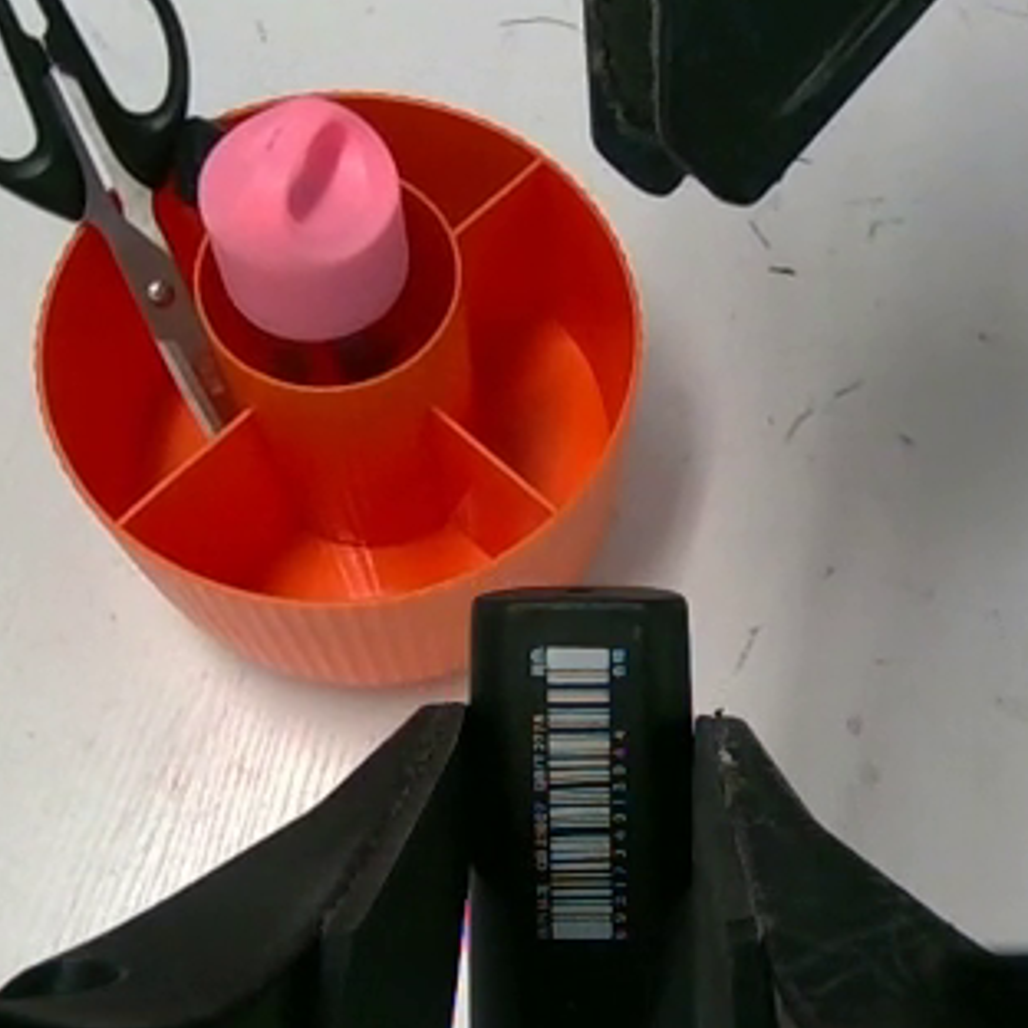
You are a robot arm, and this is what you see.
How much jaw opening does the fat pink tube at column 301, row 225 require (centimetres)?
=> Around 4.1 centimetres across.
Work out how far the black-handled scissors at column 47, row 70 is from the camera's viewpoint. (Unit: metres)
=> Roughly 0.312 metres.
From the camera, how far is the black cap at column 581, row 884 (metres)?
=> Approximately 0.139 metres.
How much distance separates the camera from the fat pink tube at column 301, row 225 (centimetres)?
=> It's 26.2 centimetres away.
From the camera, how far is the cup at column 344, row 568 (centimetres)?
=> The depth is 37.8 centimetres.
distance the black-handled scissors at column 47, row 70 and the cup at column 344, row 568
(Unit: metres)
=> Around 0.149 metres.
